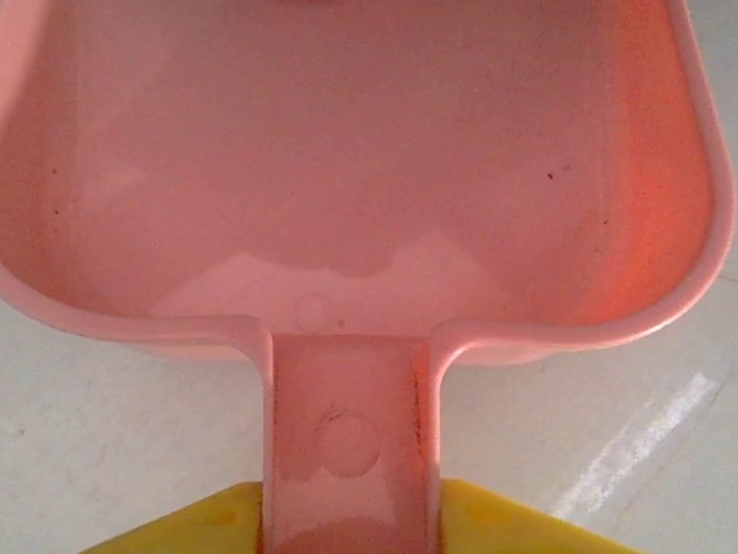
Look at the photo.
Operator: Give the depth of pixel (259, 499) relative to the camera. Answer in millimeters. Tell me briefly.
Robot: The estimated depth of pixel (259, 499) from the camera is 86 millimeters.
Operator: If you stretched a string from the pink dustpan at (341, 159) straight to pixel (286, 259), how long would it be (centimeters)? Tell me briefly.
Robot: Straight-line distance, the pink dustpan at (341, 159) to pixel (286, 259): 2.8 centimeters.
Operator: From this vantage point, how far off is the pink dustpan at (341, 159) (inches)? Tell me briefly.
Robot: In this image, the depth of the pink dustpan at (341, 159) is roughly 5.6 inches.
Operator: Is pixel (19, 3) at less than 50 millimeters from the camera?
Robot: No
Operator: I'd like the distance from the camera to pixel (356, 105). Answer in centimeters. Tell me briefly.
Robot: Pixel (356, 105) sits 14.7 centimeters from the camera.
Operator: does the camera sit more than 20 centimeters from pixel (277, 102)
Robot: No
